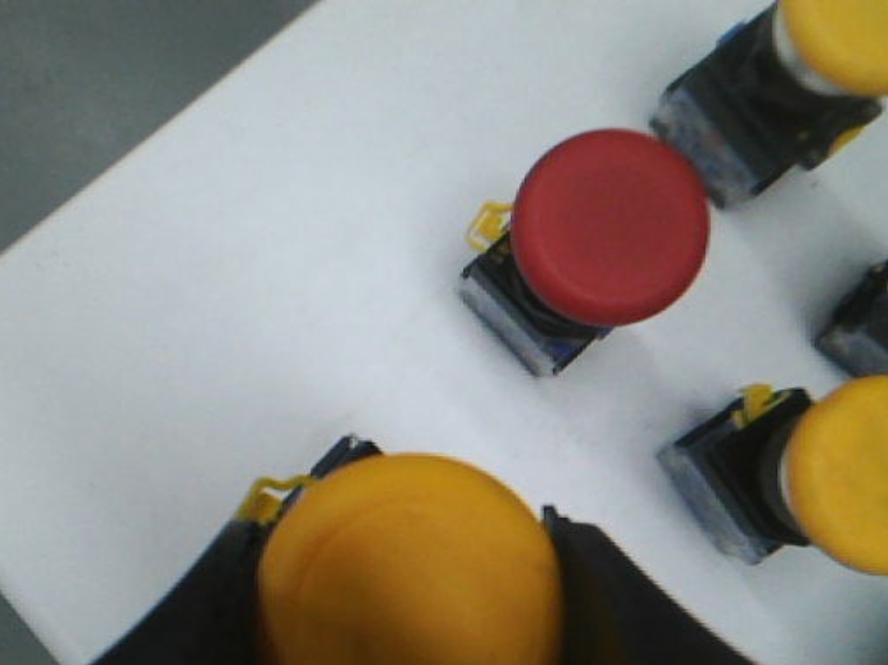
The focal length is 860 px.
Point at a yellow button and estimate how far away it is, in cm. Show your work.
Position in the image: (411, 579)
Edges: (260, 622), (560, 622)
Size in pixels = 560 - 260 = 300 px
Physical size ≈ 3.7 cm
Distance = focal length × physical size / size in pixels = 860 × 3.7 / 300 = 10.6 cm
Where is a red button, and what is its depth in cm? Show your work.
Position in the image: (609, 220)
Edges: (511, 228), (708, 228)
Size in pixels = 708 - 511 = 197 px
Physical size ≈ 3.8 cm
Distance = focal length × physical size / size in pixels = 860 × 3.8 / 197 = 16.6 cm
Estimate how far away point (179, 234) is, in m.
0.237
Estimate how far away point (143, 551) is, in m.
0.229
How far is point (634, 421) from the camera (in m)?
0.239
